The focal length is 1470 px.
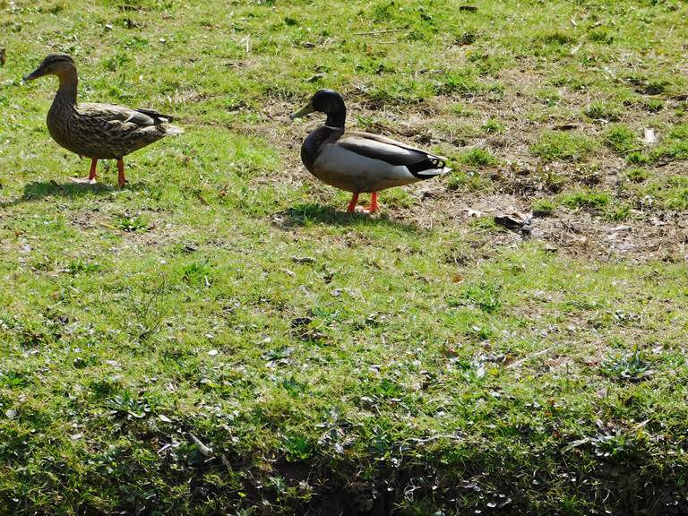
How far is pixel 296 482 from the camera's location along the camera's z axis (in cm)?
903

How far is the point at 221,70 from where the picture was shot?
879 inches

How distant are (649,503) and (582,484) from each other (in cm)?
42

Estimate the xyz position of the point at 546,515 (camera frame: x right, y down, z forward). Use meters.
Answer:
(1.24, 1.58, 9.02)

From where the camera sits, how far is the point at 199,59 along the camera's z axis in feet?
75.7

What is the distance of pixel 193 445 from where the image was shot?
917 centimetres

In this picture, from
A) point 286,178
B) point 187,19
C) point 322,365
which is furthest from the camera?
point 187,19

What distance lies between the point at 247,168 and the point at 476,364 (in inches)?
278

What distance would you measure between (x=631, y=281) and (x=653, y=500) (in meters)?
4.12

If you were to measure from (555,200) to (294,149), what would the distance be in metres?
3.73

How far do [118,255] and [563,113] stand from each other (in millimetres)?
8703

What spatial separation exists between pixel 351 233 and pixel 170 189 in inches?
90.0

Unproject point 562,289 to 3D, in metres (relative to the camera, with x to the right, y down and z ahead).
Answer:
(1.86, 0.27, 12.57)

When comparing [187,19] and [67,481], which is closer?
[67,481]

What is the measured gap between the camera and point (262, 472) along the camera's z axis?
9070 millimetres

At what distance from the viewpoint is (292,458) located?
9.16 meters

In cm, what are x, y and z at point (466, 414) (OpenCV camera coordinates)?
(80, 102, 964)

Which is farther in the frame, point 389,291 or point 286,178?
point 286,178

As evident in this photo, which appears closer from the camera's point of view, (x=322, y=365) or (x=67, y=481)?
(x=67, y=481)

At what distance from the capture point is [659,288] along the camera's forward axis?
12602 millimetres

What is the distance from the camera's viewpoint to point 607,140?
1842 cm

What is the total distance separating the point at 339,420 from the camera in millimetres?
9547

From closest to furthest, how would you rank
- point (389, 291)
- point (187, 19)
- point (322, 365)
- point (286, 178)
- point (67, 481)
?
point (67, 481) → point (322, 365) → point (389, 291) → point (286, 178) → point (187, 19)
